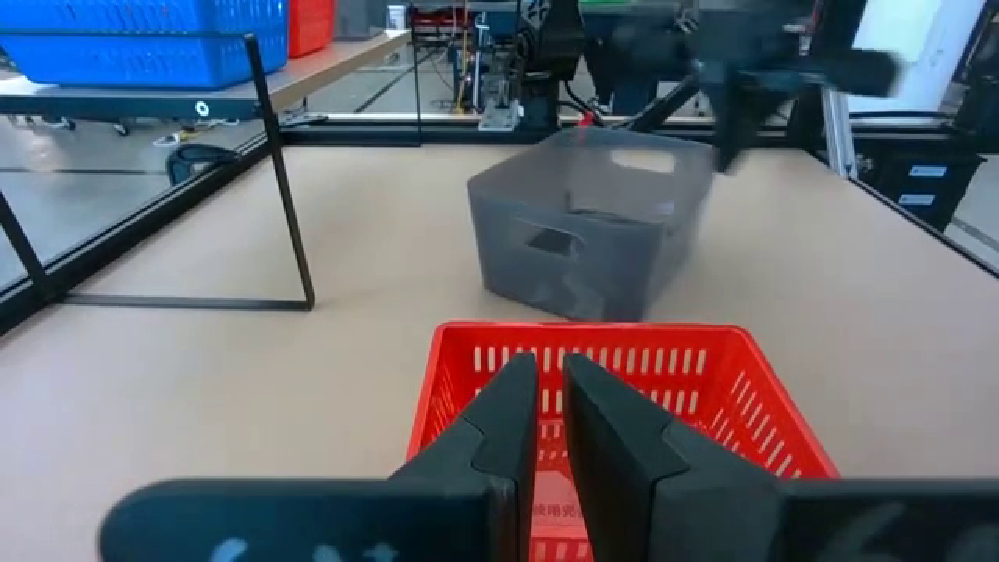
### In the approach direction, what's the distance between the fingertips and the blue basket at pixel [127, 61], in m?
0.273 m.

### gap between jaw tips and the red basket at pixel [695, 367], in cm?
17.2 cm.

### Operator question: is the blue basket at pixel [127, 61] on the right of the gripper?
No.

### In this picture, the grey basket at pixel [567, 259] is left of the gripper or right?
Right.

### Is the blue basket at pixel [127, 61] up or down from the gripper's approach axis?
Up.

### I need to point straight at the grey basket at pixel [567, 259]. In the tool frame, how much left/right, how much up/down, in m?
0.032 m right; 0.044 m down.

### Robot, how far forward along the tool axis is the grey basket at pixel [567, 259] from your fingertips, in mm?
229 mm.

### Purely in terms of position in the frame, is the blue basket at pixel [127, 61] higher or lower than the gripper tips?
Higher.

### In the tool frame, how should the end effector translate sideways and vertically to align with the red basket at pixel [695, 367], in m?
0.087 m right; 0.071 m down.

